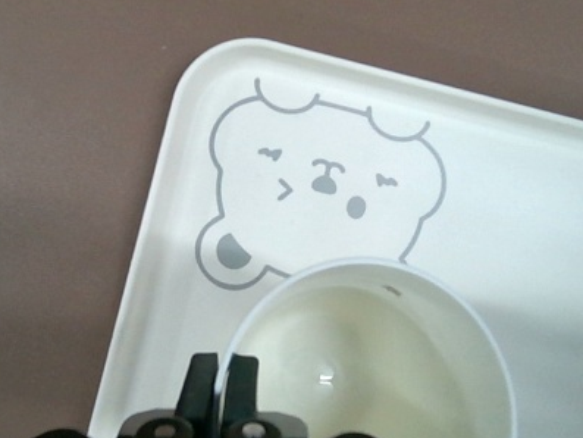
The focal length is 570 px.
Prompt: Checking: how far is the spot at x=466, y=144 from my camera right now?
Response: Estimated at 25.1 centimetres.

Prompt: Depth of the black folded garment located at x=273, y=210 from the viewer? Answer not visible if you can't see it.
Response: not visible

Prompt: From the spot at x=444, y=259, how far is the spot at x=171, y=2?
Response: Roughly 16.3 centimetres.

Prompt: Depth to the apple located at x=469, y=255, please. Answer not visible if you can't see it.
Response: not visible

